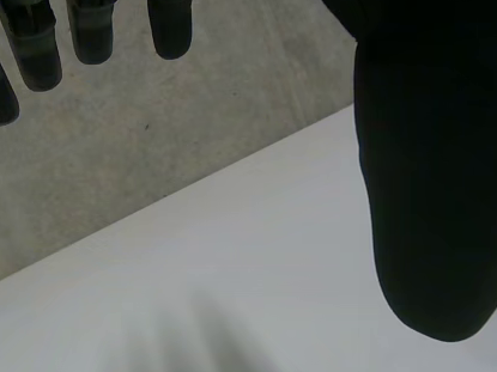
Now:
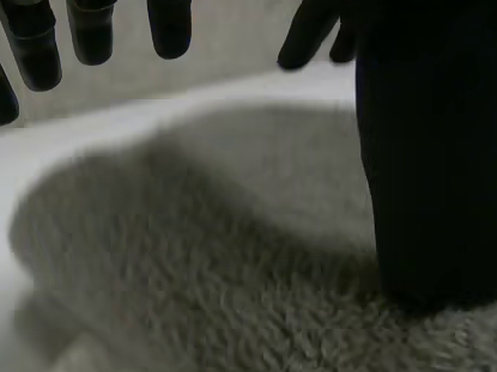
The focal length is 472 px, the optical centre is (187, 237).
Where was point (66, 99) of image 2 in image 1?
[332, 92]
